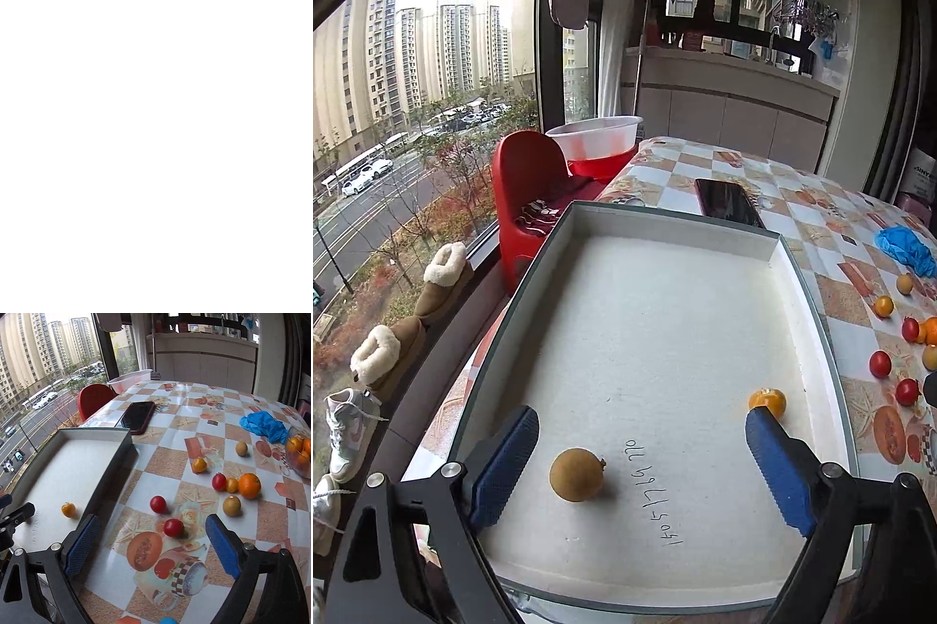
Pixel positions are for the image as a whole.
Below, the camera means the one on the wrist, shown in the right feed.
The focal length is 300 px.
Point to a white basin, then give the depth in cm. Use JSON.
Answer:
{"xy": [595, 137], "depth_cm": 93.0}

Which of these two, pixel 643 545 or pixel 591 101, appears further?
pixel 591 101

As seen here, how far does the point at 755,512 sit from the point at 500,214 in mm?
906

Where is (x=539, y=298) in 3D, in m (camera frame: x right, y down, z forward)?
(-0.064, -0.011, 0.215)

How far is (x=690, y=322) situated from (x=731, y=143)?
5.190 feet

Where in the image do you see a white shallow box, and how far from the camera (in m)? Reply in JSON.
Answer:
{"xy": [807, 307], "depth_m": 0.197}

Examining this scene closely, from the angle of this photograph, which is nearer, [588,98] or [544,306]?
[544,306]

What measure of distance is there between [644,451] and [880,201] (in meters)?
0.82

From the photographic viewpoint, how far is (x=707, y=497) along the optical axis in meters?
0.13

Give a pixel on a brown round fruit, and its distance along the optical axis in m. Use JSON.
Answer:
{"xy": [577, 474], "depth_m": 0.118}

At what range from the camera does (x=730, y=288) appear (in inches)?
9.65

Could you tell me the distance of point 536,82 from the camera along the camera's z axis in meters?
0.95

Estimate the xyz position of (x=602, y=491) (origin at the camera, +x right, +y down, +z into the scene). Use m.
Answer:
(-0.013, 0.093, 0.133)

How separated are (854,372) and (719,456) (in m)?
0.15

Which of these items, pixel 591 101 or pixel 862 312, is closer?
pixel 862 312

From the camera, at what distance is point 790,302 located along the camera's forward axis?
226 millimetres

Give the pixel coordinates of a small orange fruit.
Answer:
(768, 401)

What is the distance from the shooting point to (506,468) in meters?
0.08

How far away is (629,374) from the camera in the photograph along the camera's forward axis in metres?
0.18

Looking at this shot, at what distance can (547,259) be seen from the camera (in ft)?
0.74

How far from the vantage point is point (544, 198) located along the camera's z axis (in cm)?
89.4

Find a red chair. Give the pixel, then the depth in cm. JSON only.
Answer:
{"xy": [523, 193], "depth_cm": 81.4}
